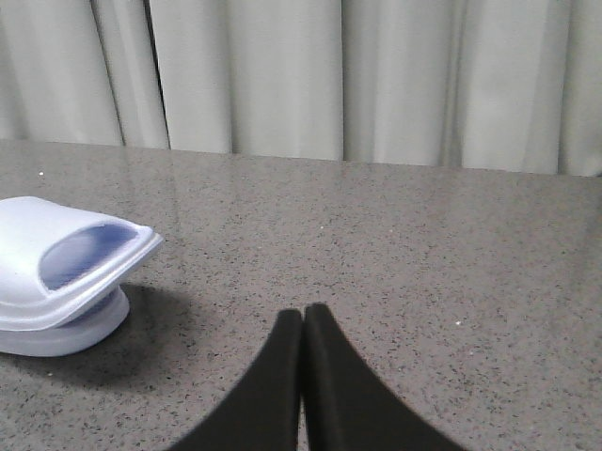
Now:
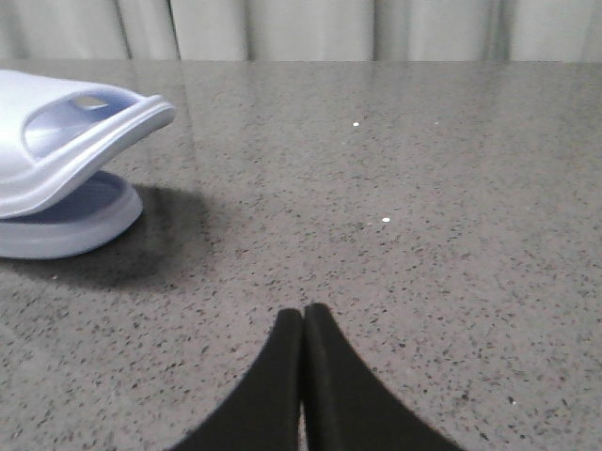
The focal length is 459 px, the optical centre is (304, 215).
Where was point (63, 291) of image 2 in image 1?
[57, 388]
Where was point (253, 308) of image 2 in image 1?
hidden
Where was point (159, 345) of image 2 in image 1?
[138, 444]
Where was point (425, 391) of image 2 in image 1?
out of view
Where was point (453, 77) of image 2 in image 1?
[410, 183]
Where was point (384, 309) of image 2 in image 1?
hidden
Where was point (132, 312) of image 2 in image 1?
[116, 411]
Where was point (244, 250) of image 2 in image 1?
[215, 354]
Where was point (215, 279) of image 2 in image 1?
[188, 382]
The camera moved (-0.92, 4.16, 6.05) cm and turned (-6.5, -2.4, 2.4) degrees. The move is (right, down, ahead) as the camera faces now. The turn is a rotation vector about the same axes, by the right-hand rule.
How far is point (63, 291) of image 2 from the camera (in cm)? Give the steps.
In image 1: (57, 388)
Lens distortion: small
With the camera's turn undone = (57, 388) rotated by (6.5, 2.4, -2.4) degrees = (95, 337)
Parallax in y = 337 - 291 = 46 px
Pixels from centre = 337 - 215 = 122 px
Depth = (focal length × move down - pixels from centre × move ahead) / parallax = (459 × 4.16 - 122 × 6.05) / 46 = (1909.44 - 738.1) / 46 = 1171.34 / 46 = 25.5 cm
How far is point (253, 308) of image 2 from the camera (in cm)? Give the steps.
In image 1: hidden, so can't triangulate
Depth by eye ≈ 23.7 cm
